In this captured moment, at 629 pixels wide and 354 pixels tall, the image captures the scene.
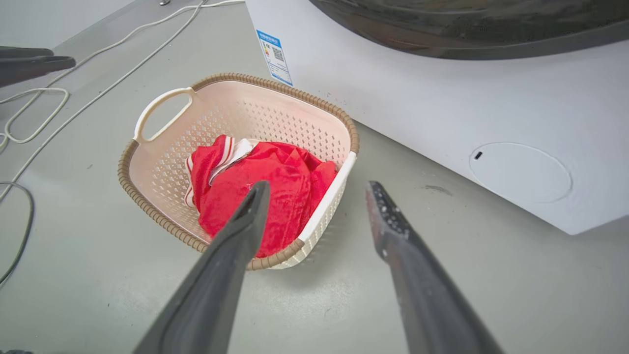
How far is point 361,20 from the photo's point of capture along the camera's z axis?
0.250 meters

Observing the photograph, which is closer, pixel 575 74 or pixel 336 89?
pixel 575 74

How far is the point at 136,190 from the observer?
0.339 meters

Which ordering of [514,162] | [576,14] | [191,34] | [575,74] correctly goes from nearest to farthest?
[576,14], [575,74], [514,162], [191,34]

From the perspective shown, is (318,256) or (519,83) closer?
(519,83)

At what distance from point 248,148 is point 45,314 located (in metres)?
0.447

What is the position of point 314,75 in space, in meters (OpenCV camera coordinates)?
(0.004, -0.179, 0.442)

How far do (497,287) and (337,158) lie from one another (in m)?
0.306

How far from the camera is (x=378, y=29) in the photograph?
0.795 ft

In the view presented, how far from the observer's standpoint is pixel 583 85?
0.661 feet

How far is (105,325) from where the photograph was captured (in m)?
0.367

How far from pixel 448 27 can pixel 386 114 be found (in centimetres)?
20.5

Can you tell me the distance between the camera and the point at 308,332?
0.344 m

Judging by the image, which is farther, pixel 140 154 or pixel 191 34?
pixel 191 34

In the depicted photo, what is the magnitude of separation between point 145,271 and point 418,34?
50.8 cm

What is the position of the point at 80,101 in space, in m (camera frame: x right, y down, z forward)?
(-0.640, -0.201, 0.649)

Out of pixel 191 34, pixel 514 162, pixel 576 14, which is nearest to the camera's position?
pixel 576 14

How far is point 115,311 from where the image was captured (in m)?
0.376

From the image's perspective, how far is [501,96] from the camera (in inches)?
10.17

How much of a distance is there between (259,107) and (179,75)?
386 mm

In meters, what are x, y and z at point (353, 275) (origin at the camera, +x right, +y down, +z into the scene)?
(0.063, 0.158, 0.376)

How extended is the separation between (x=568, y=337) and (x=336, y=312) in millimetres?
320

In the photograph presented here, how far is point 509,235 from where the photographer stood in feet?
1.251
